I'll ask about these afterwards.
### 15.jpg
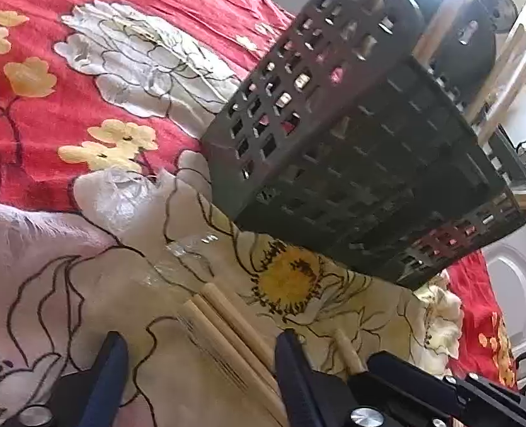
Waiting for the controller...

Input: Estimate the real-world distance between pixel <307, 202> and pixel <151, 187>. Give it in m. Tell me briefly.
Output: About 0.067 metres.
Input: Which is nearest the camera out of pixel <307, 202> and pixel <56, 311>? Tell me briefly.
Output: The nearer one is pixel <56, 311>.
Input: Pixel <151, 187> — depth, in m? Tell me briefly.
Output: Its depth is about 0.134 metres.
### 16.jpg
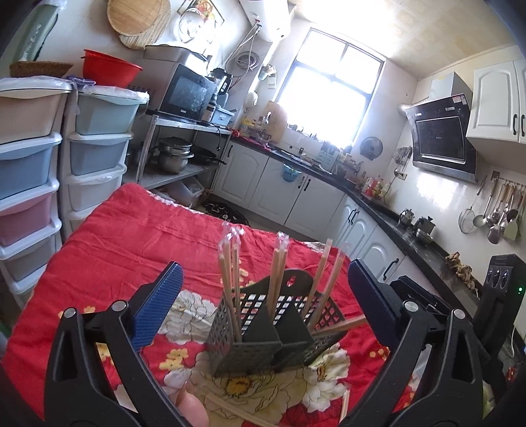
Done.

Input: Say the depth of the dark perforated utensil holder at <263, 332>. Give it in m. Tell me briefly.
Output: Depth: 0.231 metres.
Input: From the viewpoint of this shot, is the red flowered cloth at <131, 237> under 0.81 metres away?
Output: yes
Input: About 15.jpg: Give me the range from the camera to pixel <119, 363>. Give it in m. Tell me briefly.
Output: 0.095 metres.
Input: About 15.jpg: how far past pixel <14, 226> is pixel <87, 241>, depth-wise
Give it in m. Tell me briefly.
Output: About 0.021 metres.
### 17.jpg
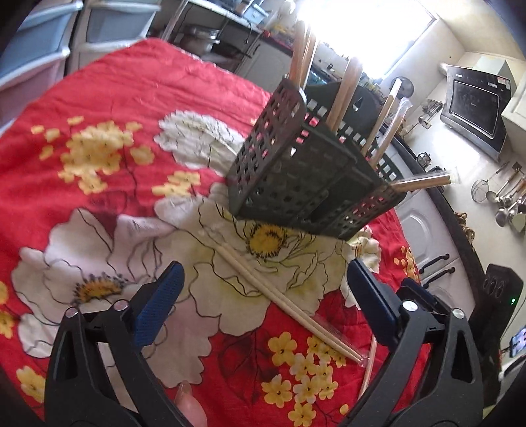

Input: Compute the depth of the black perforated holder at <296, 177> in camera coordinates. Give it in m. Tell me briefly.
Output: Roughly 0.157 metres.
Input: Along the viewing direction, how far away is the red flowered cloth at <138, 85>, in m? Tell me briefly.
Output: Around 0.213 metres.
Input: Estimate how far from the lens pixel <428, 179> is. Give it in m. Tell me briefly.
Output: Roughly 0.176 metres.
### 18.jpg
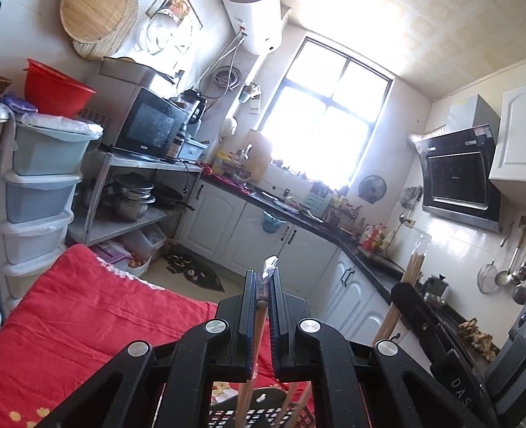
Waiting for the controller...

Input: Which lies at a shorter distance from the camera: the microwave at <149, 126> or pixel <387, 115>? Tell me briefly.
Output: Going with the microwave at <149, 126>.
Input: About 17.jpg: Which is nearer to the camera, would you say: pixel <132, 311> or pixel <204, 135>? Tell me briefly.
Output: Looks like pixel <132, 311>.
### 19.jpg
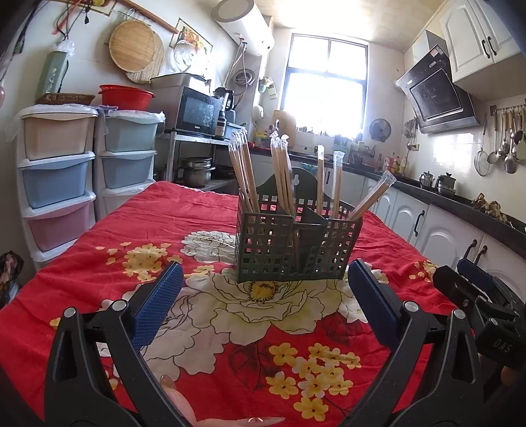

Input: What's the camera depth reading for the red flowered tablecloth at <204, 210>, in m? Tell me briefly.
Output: That's 0.516 metres.
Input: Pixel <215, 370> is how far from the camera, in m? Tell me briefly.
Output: It's roughly 0.132 metres from the lens.
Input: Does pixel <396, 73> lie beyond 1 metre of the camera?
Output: yes
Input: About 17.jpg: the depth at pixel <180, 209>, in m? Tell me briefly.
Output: It's roughly 0.145 metres from the lens.
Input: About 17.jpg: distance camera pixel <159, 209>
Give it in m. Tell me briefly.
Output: 0.132 metres or so.
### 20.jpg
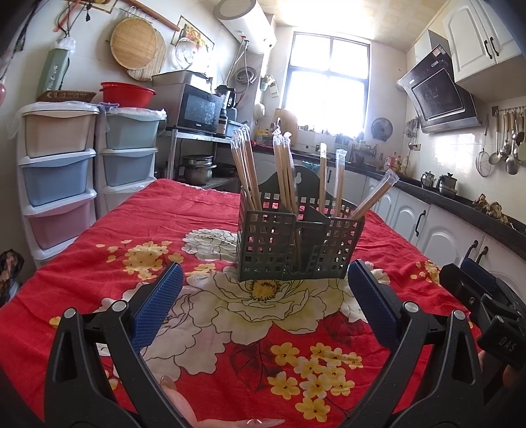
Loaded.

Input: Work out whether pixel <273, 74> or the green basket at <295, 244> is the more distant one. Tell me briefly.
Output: Pixel <273, 74> is farther.
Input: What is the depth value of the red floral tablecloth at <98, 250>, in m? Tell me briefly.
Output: About 0.234 metres.
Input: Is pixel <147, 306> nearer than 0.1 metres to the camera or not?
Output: yes
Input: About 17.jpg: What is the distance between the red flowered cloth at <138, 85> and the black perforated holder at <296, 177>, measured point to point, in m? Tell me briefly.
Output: 0.265 metres
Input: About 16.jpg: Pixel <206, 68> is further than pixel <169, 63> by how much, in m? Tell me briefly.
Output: Estimated 0.761 metres.
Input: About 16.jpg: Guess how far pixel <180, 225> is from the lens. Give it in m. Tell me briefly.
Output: Roughly 0.505 metres.
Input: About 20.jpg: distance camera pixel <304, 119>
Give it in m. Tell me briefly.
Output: It's 2.443 metres away.
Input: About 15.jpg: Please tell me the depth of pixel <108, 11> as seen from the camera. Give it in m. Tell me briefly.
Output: 0.199 metres.
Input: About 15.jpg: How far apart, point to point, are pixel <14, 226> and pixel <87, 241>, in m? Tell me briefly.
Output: Straight line: 0.025 metres.
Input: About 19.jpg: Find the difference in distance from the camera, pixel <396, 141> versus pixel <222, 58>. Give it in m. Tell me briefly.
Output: It's 0.380 metres farther away.
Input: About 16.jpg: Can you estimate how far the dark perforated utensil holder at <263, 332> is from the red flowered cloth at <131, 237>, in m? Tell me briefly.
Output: About 0.334 metres apart.
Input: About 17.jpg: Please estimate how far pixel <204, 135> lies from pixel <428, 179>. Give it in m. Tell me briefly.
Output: That's roughly 0.270 metres.
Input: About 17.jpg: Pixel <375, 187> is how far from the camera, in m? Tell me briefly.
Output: Estimated at 0.177 metres.
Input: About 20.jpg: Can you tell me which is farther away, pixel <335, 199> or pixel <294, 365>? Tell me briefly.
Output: Pixel <335, 199> is the more distant one.
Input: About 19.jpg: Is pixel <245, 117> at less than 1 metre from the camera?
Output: no
